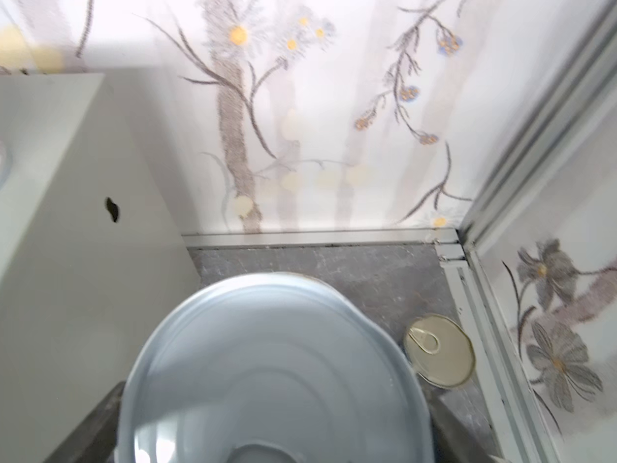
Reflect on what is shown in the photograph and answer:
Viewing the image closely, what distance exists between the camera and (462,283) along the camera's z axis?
1.909 ft

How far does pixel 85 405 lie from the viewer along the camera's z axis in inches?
8.81

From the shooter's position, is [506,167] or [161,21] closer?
[161,21]

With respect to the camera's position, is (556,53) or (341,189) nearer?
(556,53)

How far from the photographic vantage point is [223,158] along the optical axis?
472mm

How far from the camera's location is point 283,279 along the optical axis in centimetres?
8.8

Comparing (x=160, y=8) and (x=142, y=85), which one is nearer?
(x=160, y=8)

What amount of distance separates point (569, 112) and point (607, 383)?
284 mm

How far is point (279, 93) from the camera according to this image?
400mm

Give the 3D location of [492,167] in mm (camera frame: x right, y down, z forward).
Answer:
(270, -92, 535)

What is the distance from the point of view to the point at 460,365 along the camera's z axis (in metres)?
0.392

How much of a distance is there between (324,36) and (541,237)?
1.256 ft

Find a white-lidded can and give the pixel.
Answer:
(274, 388)

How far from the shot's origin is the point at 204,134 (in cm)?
43.6

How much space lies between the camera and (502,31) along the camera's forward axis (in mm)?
369

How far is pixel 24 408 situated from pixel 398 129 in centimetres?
45.6

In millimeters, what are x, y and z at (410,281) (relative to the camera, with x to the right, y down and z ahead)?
(155, 72, 556)

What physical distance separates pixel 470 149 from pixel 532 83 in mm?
104
